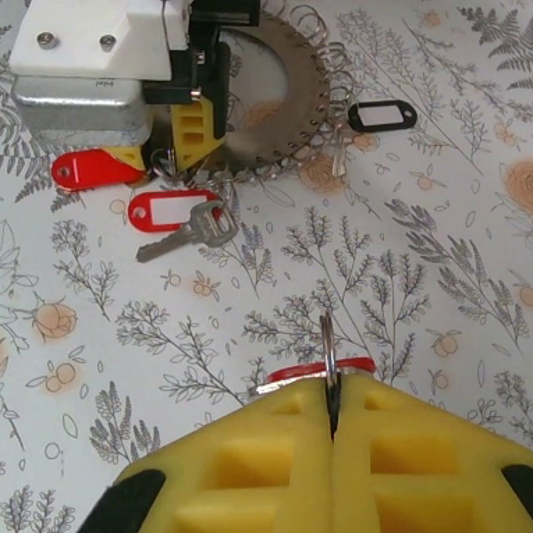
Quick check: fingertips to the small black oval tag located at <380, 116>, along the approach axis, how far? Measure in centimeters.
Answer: Close to 27.5 centimeters.
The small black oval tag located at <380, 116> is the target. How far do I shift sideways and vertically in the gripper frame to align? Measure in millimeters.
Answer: It's 38 millimeters to the right and 30 millimeters down.
